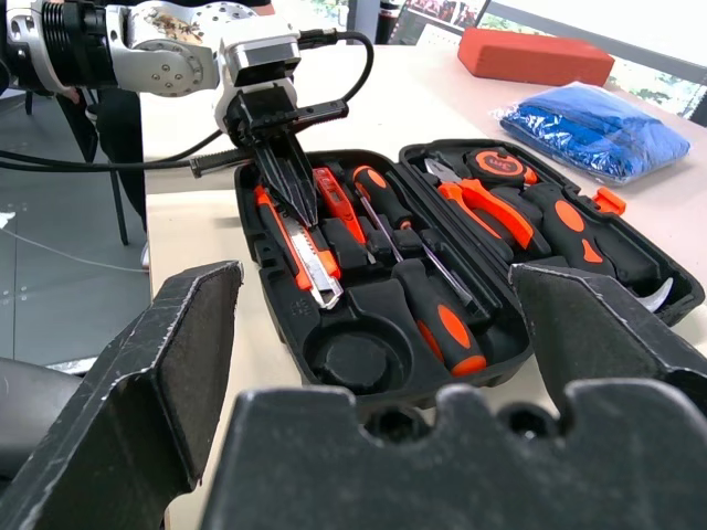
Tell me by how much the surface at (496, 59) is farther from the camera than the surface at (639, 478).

~25.7 in.

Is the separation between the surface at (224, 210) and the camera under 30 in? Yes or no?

Yes.

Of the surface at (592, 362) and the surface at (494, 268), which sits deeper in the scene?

The surface at (494, 268).

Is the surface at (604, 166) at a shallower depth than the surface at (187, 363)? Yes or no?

No.

